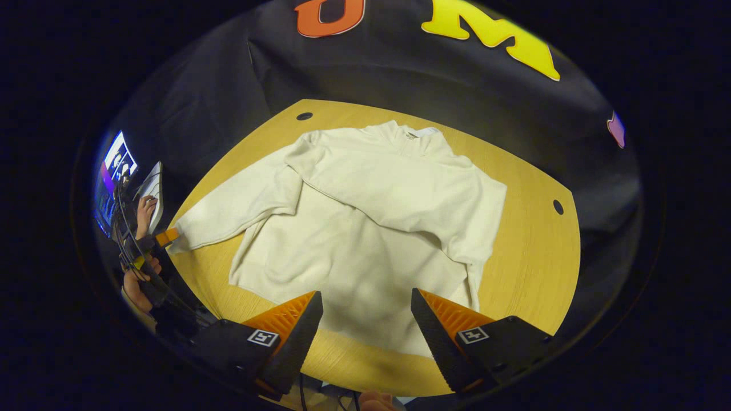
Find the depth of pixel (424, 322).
about 10.5 centimetres

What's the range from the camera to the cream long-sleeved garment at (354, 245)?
about 26.5 centimetres

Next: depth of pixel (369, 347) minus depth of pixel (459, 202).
about -9.7 centimetres

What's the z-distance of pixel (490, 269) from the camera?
about 25.8 centimetres

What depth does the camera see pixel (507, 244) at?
about 28.0 centimetres

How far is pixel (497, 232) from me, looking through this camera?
about 29.3 centimetres

